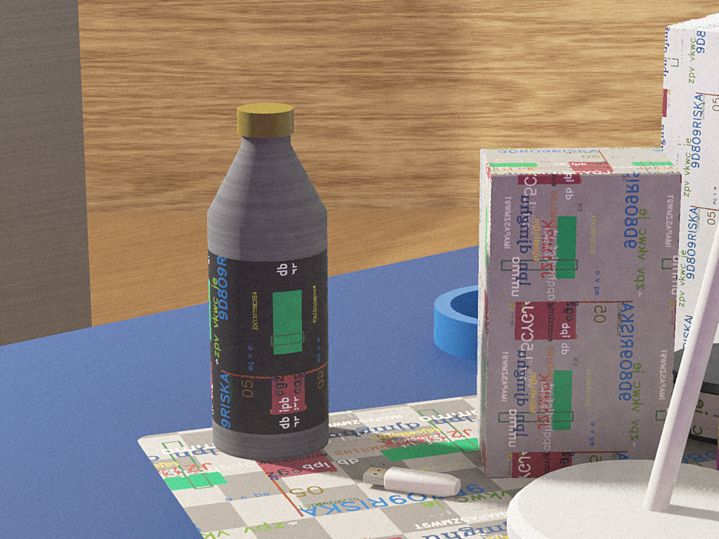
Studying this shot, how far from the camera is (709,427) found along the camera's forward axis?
1.046 m

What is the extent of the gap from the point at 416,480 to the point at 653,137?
358.9 cm

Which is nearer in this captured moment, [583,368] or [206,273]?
[583,368]

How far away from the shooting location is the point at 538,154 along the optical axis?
1.006 m

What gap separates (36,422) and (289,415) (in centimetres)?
16.0

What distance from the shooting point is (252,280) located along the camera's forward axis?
100.4 cm

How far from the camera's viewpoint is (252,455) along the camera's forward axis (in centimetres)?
103.1

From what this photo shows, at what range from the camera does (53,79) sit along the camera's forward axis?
2314mm

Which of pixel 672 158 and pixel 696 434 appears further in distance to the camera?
pixel 672 158

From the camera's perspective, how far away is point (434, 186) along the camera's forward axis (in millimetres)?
4499

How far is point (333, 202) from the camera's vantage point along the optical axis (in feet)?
14.768

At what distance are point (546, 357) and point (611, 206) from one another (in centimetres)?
8.5

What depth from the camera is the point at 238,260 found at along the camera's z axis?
1004 millimetres

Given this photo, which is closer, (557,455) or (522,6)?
(557,455)

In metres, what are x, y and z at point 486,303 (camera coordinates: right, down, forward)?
(0.066, 0.018, 0.992)

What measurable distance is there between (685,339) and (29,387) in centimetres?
39.5

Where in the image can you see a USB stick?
[413,481]

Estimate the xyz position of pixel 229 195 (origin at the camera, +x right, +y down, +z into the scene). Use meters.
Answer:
(-0.068, -0.039, 1.006)

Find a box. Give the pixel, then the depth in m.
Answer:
(575, 306), 0.980 m
